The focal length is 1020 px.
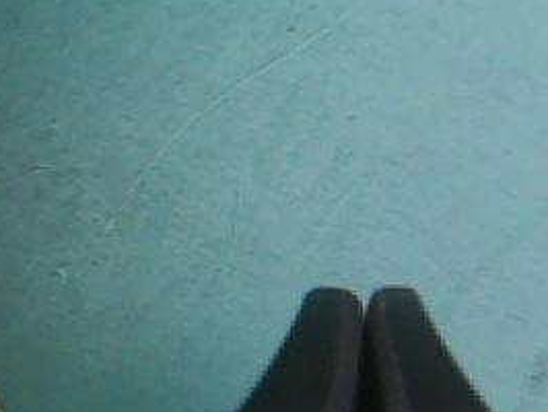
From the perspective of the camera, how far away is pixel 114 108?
0.278m

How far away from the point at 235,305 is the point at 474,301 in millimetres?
67

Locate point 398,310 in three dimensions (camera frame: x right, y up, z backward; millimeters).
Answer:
(14, -11, -113)

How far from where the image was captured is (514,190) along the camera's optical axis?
0.963ft

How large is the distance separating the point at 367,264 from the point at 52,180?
0.087 metres

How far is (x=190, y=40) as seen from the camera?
0.284m

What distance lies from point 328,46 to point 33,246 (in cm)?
9.7

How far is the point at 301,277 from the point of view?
0.278 meters

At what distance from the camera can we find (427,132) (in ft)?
0.958

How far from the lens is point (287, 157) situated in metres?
0.283

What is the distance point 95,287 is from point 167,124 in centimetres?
4.7

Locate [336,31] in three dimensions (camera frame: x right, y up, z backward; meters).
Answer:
(0.018, 0.050, -0.291)

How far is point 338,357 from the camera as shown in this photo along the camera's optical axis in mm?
102

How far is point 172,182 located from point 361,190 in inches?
2.06

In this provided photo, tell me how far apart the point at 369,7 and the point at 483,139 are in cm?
5.1

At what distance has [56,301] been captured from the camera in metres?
0.268

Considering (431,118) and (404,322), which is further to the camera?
(431,118)

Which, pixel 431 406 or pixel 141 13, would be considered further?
pixel 141 13

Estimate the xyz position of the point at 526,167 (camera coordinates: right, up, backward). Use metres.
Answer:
(0.074, 0.011, -0.295)

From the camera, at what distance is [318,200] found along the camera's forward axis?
0.283 m

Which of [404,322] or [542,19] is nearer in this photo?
[404,322]
